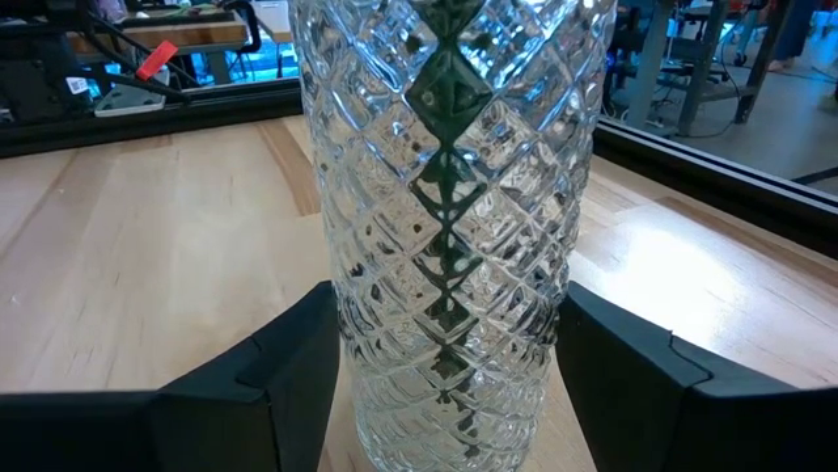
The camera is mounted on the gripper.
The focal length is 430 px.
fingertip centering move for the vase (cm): left 0.5; up 5.4
